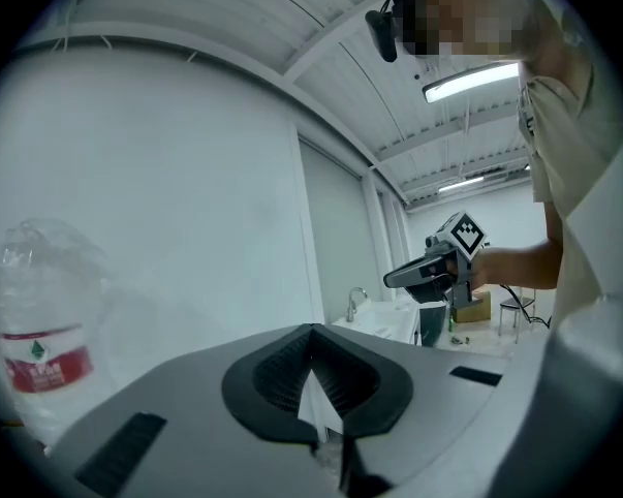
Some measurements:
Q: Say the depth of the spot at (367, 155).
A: Somewhere near 182.2 centimeters.
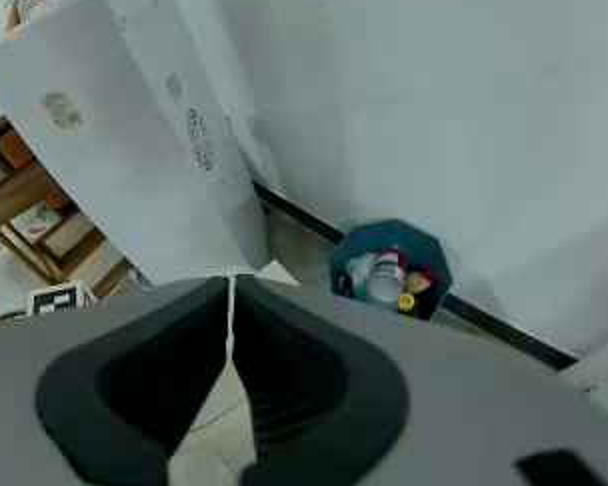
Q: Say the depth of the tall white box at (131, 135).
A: Somewhere near 37.1 centimeters.
